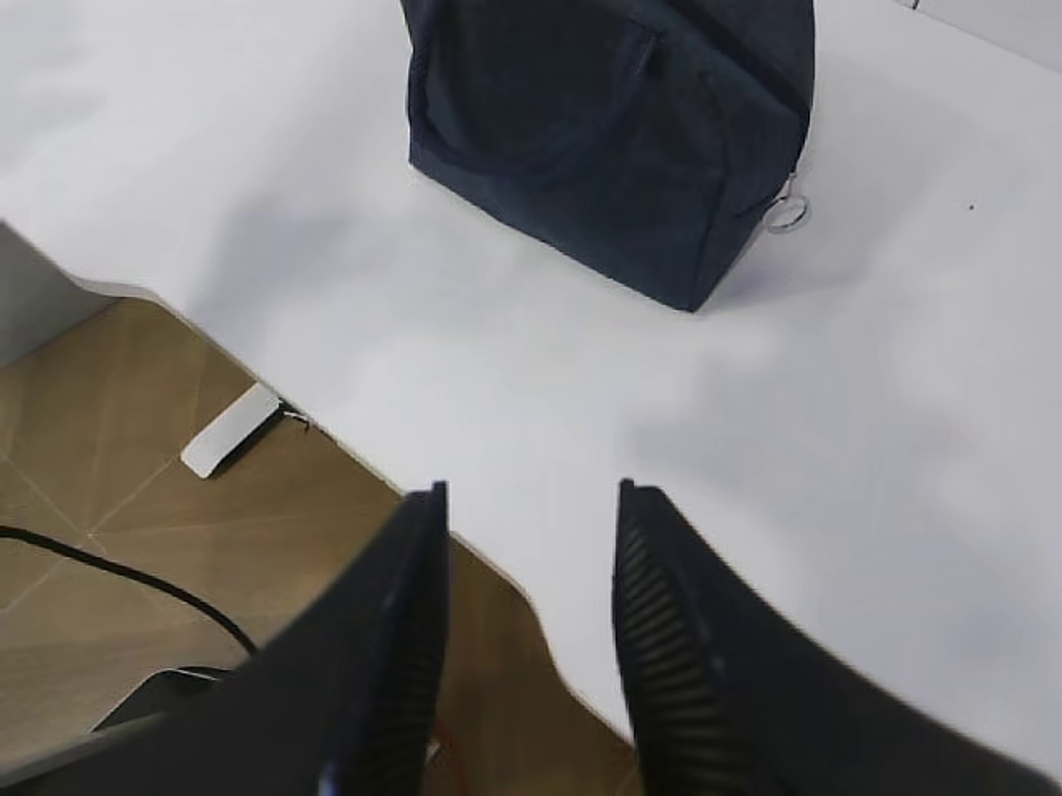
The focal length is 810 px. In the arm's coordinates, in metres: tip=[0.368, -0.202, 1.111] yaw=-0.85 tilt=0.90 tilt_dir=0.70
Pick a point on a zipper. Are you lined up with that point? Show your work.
Zipper: pixel (769, 75)
Where the gripper would land, going straight down: (492, 758)
Error right in the picture: about 0.136 m
Error up in the picture: about 0.294 m
Picture right, in the arm's axes = (cos(yaw), sin(yaw)) = (cos(-0.85), sin(-0.85)) = (0.660, -0.751)
Picture up, in the arm's axes = (-sin(yaw), cos(yaw)) = (0.751, 0.660)
Move = error right * picture right + error up * picture up = 0.136 * (0.660, -0.751) + 0.294 * (0.751, 0.660) = (0.311, 0.092) m
New position = tip + move = (0.368, -0.202) + (0.311, 0.092) = (0.679, -0.110) m
Length of the move = sqrt(0.311^2 + 0.092^2) = 0.324 m
Lined up (within 0.02 m)? 0.324 >= 0.02, so no
